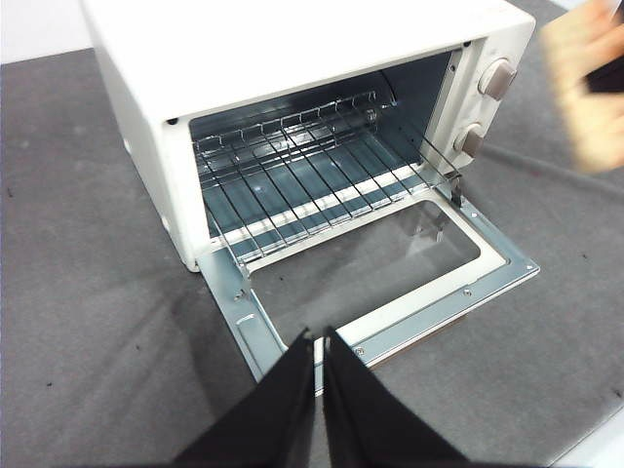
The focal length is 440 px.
Operator: Guess how far the spot at pixel (317, 365) is from the lens. Report lengths in cm. Just the number.
Robot: 25.8
Operator: What is the distance between the camera and the spot at pixel (445, 194)? Report lengths in cm. Just the number.
Robot: 50.0
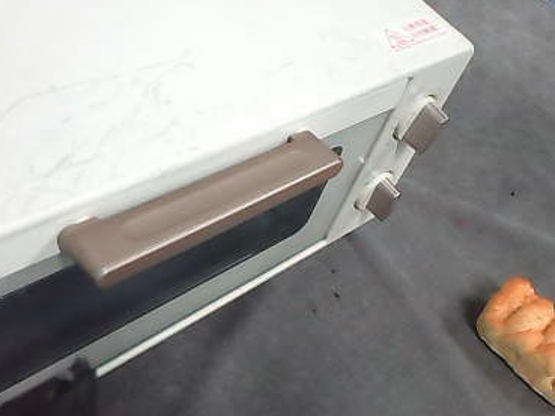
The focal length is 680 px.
Operator: Guess how far the spot at pixel (486, 394) is from the lens. Report lengths in cm. Just the number.
Robot: 50.1
Operator: What is the distance between the camera and the spot at pixel (223, 310)? Report lengths in cm. Just the number.
Robot: 48.9
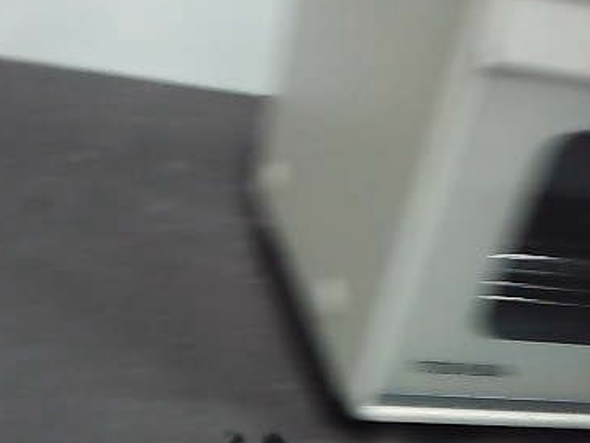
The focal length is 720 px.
Operator: Guess how far the spot at pixel (7, 290) is from the lens. Report lengths in cm. Just the number.
Robot: 36.0
Operator: What is the distance between the camera and the spot at pixel (432, 435)? Report lengths in cm. Just the number.
Robot: 33.3
